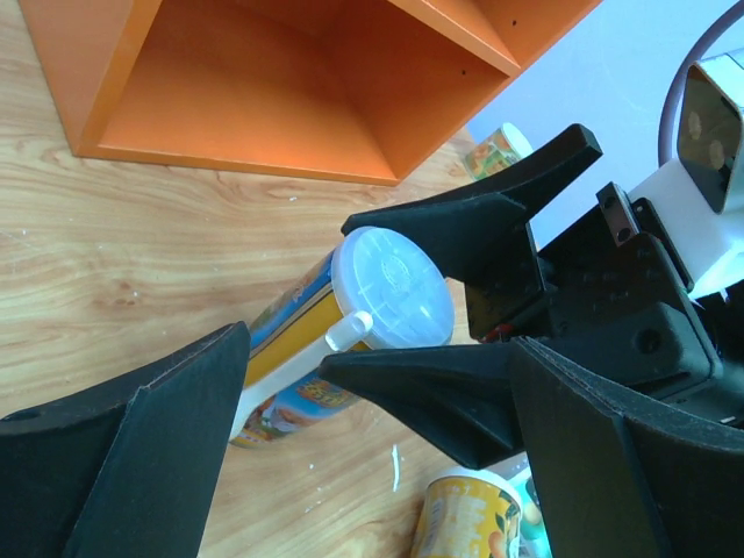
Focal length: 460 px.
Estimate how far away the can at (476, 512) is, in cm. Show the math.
Actual size ≈ 6.5 cm
Opposite edges: (422, 512), (521, 512)
Size in pixels = 521 − 422 = 99 px
Distance from the camera = focal length × actual size ÷ size in pixels = 460 × 6.5 ÷ 99 = 30.2 cm
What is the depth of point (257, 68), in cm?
45.7
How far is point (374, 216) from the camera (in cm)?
21.6
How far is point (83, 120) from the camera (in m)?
0.27
